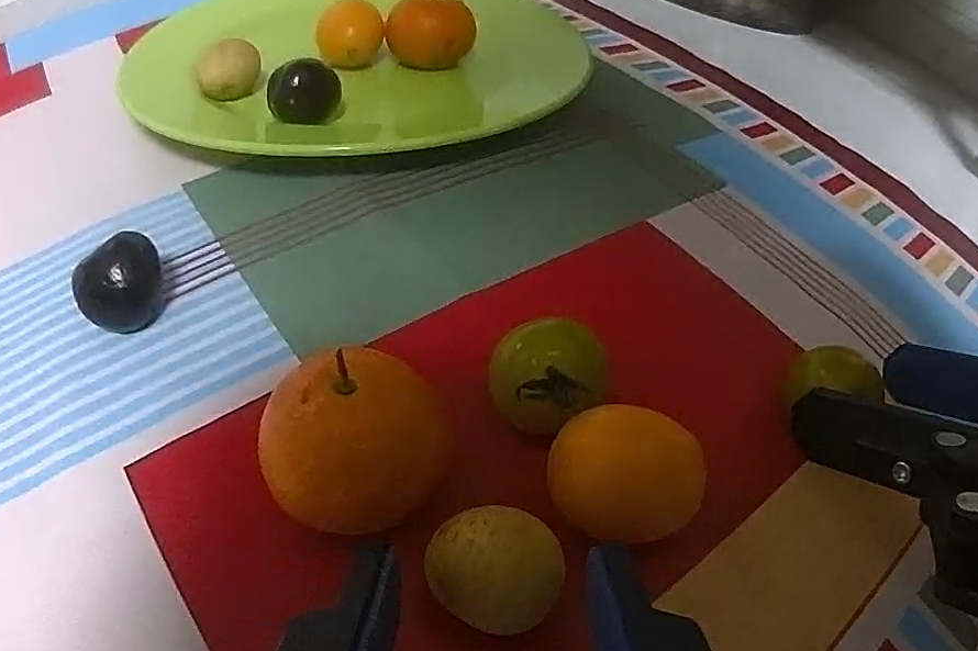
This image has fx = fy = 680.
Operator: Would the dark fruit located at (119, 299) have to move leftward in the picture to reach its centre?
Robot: no
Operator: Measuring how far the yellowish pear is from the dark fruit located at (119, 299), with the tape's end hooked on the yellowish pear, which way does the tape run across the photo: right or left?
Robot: left
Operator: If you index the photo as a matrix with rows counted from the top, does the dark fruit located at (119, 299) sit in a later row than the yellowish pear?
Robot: no
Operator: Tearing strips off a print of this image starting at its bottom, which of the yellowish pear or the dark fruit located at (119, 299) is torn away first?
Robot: the yellowish pear
